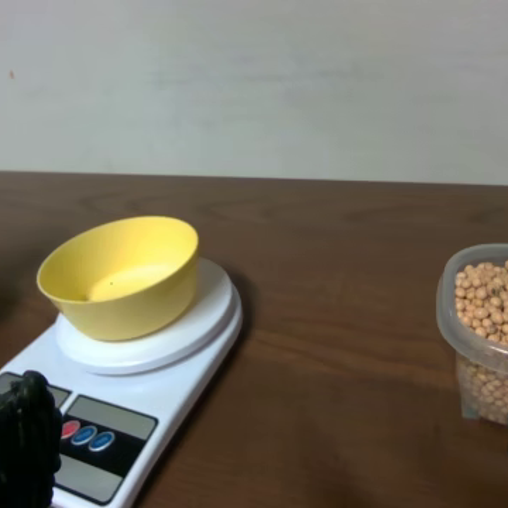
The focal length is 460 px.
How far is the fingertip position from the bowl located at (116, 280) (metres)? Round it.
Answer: About 0.31 metres
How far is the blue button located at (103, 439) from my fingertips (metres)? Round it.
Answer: About 0.22 metres
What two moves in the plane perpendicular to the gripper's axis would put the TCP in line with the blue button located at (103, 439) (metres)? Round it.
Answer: 0.10 metres left, 0.15 metres down
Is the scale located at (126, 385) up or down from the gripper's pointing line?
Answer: Down
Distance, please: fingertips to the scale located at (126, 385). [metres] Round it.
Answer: About 0.24 metres
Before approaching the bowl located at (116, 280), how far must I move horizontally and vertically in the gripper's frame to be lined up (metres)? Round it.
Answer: 0.13 metres left, 0.11 metres down
